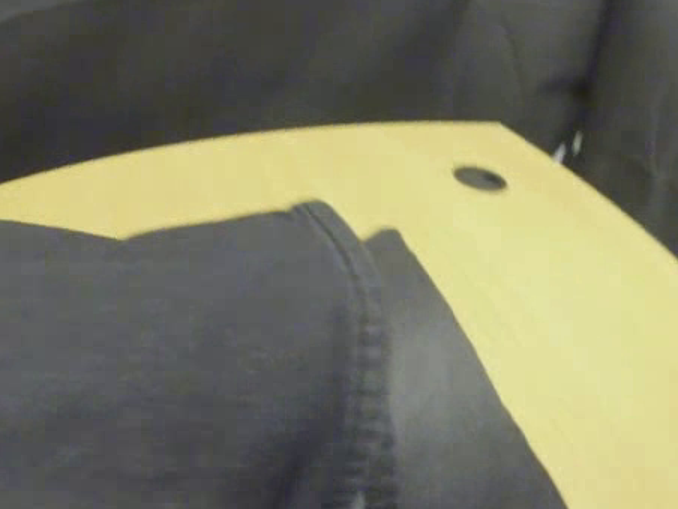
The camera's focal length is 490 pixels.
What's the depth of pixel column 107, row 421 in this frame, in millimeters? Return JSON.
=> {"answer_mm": 157}
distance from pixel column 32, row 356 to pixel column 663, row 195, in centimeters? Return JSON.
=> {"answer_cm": 84.6}
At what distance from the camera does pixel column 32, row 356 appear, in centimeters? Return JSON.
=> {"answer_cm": 17.5}
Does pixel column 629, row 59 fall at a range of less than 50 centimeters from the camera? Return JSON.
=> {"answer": false}
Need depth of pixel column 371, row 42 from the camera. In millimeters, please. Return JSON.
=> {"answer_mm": 506}
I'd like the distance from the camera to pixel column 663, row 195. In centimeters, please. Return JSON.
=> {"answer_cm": 66.3}
